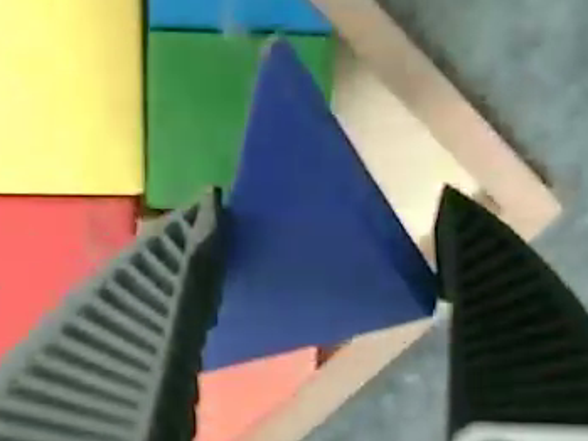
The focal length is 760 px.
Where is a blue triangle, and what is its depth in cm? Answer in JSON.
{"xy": [327, 270], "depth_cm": 12.0}
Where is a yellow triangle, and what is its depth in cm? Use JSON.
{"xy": [19, 101], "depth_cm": 14.3}
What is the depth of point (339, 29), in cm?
14.1
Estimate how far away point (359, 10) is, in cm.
14.0
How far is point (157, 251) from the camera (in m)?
0.111
